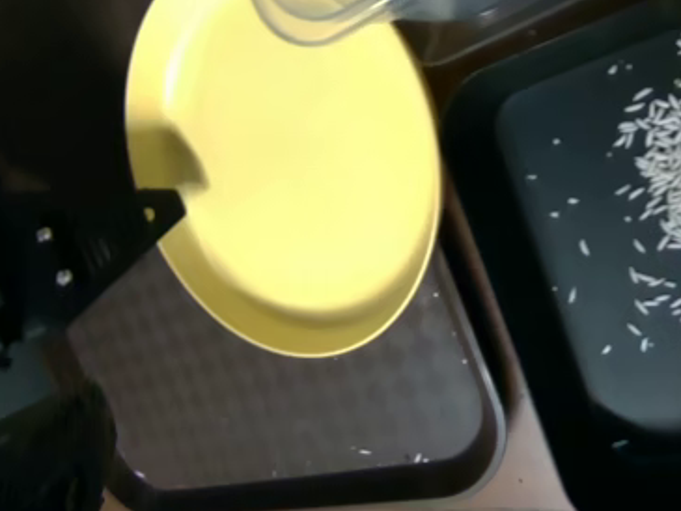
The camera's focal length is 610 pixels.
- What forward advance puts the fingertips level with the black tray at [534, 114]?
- Something like 164 mm.
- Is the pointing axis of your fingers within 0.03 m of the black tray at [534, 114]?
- Nope.
